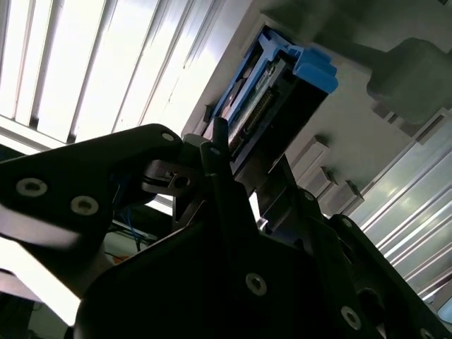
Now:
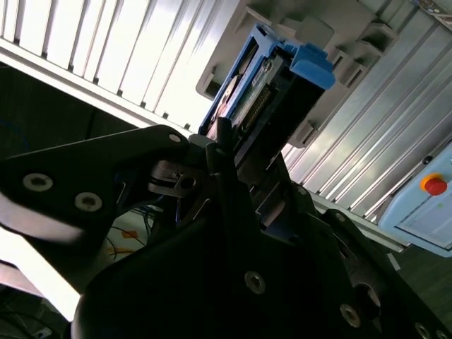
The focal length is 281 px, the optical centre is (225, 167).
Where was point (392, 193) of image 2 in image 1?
out of view
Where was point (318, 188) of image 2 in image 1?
hidden
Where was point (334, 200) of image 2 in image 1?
hidden
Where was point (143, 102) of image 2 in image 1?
hidden
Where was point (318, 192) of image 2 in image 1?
hidden
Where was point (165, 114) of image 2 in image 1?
hidden
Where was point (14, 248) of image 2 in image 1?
on the gripper
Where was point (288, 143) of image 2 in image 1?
hidden
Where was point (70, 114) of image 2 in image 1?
hidden
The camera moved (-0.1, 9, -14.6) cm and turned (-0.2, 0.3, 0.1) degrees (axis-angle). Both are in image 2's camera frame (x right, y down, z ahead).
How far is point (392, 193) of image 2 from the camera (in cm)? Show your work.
In image 1: out of view, so can't triangulate
Depth ≈ 53.1 cm
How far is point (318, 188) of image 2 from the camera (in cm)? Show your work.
In image 1: hidden, so can't triangulate
Depth ≈ 53.2 cm
